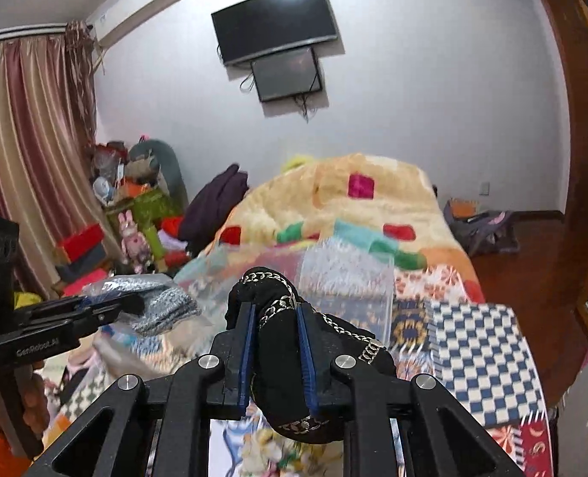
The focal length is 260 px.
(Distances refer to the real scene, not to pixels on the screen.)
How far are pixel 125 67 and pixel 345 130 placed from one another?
185.1cm

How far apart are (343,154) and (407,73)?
0.695 metres

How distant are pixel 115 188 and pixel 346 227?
1791mm

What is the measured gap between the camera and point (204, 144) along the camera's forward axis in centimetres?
173.9

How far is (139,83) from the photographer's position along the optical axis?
1.564 m

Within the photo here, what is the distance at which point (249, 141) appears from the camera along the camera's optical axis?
1.677 metres

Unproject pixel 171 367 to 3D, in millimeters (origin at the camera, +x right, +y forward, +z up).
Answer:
(-147, 268, -157)

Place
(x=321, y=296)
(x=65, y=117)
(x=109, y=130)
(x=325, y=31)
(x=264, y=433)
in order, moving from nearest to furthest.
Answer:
(x=264, y=433), (x=321, y=296), (x=325, y=31), (x=65, y=117), (x=109, y=130)

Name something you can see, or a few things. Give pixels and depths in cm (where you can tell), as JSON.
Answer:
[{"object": "patterned quilt", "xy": [477, 349], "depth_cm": 23.3}, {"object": "gold chain", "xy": [278, 308]}]

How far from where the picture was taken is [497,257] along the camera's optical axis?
1.201 m

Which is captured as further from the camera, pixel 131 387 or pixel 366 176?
pixel 366 176

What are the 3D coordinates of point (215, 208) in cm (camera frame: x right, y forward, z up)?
(-30.2, 99.0, 11.9)

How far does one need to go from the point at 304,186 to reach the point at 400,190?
0.321 meters

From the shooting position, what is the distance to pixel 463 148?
1.387 meters

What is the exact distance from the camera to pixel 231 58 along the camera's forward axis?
1.348 m

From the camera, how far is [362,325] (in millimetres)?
311

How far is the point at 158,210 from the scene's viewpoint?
167.5 cm

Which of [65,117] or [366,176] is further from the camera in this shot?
[65,117]
